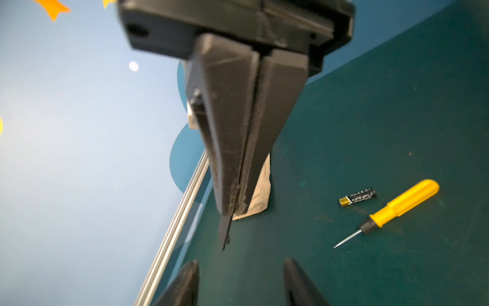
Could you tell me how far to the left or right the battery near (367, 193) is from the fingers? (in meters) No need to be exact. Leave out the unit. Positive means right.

0.19

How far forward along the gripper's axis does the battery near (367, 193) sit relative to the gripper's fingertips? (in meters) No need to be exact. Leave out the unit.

0.15

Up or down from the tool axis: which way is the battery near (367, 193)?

down

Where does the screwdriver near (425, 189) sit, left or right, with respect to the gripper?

right

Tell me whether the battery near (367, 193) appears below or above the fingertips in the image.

above

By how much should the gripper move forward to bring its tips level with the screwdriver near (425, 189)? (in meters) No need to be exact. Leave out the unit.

0.11

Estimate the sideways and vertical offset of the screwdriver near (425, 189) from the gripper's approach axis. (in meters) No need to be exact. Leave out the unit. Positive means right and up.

(0.23, -0.03)

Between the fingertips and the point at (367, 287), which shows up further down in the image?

the point at (367, 287)

